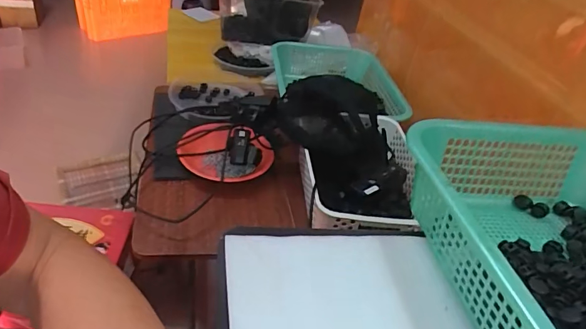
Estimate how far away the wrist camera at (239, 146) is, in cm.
80.9
